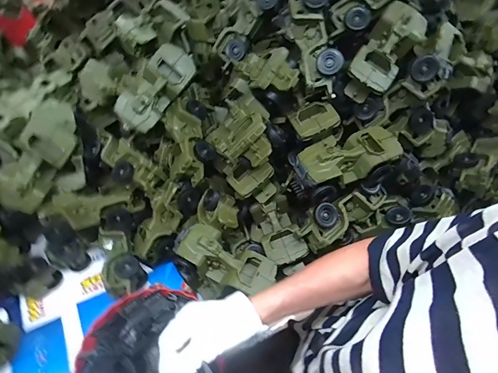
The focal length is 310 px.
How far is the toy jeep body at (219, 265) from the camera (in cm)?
55.7
